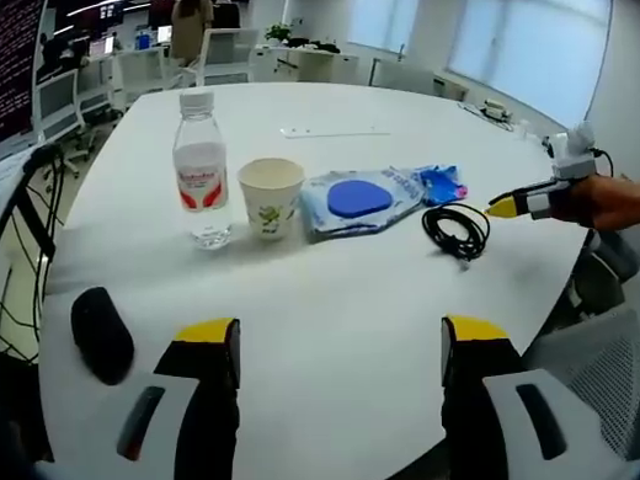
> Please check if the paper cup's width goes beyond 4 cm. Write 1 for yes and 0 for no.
1
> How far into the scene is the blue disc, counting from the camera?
The distance between the lens and the blue disc is 38.8 cm.
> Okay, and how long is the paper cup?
Along its longest axis, the paper cup measures 9.0 cm.
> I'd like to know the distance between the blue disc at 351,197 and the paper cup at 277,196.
Straight-line distance, the blue disc at 351,197 to the paper cup at 277,196: 14.8 cm.
